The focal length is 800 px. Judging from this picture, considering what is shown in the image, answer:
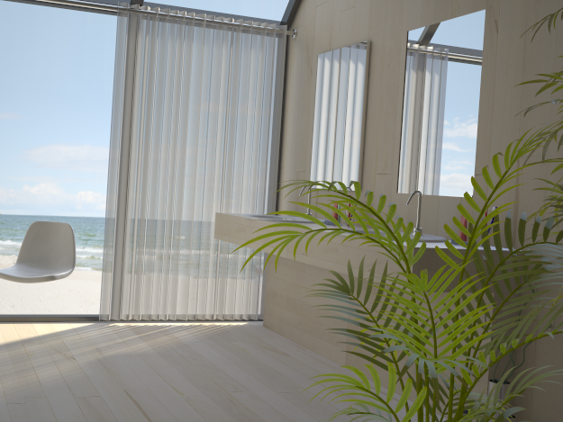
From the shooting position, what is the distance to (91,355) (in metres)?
4.28

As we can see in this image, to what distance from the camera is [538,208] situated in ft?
10.8

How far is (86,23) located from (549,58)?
42.5 feet

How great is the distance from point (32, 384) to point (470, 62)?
2514 millimetres

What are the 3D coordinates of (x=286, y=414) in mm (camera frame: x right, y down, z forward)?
(18, 876, 3453)

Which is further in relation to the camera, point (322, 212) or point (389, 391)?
point (322, 212)

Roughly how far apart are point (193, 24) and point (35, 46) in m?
10.4

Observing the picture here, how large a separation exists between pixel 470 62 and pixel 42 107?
40.6 feet

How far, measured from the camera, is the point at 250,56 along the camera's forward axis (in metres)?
5.45

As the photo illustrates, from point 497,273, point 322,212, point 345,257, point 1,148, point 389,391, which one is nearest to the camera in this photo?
point 389,391

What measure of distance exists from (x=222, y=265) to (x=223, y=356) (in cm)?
111

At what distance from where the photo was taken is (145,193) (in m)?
5.22

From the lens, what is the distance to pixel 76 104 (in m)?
15.0

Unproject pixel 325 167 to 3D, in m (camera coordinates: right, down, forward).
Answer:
(0.28, -0.27, 5.01)

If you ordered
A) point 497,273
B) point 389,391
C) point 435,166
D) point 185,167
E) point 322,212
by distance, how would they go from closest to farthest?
point 389,391 < point 322,212 < point 497,273 < point 435,166 < point 185,167

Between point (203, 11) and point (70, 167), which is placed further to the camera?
point (70, 167)

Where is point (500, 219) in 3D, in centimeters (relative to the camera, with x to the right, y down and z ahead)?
(95, 4, 350)

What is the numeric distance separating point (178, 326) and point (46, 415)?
2153mm

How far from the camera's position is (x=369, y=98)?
15.1ft

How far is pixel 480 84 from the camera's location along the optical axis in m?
3.67

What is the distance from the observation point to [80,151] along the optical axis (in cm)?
1504

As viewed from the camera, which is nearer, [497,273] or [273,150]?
[497,273]

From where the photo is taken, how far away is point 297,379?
4094 millimetres
